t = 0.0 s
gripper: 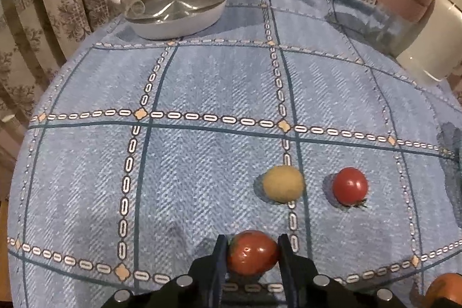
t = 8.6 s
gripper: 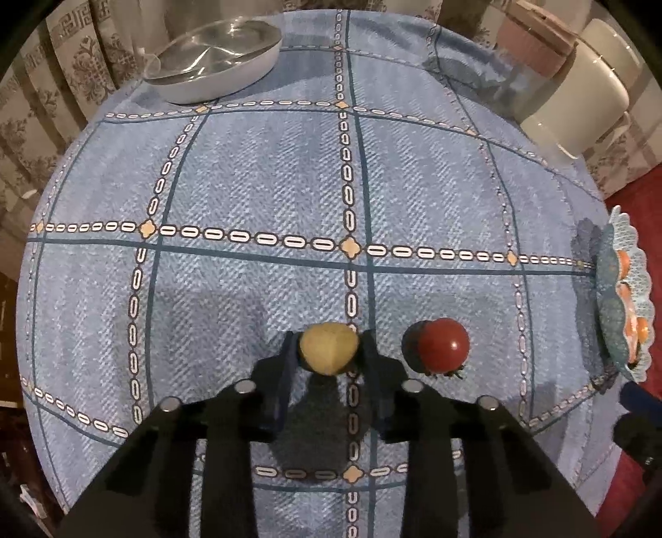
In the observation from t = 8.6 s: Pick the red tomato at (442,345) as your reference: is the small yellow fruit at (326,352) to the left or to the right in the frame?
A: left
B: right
A: left
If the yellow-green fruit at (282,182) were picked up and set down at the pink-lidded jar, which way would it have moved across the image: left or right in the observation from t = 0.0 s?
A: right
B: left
A: right
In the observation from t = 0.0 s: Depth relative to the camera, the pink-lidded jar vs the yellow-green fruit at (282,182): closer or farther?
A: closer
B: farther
B: farther
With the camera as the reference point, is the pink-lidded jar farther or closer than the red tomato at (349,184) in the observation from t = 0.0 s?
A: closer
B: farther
B: farther
